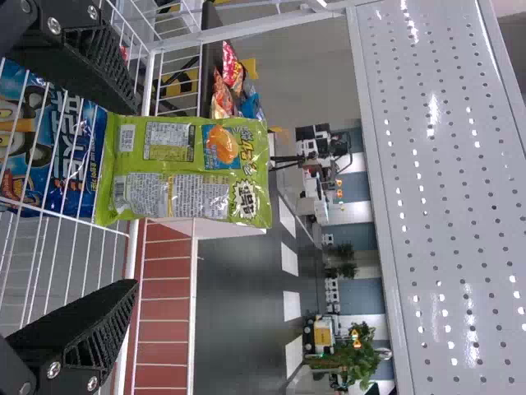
length of the snack bag at pixel (183, 166) = 8.8 inches.
breadth of the snack bag at pixel (183, 166) = 5.5 inches.
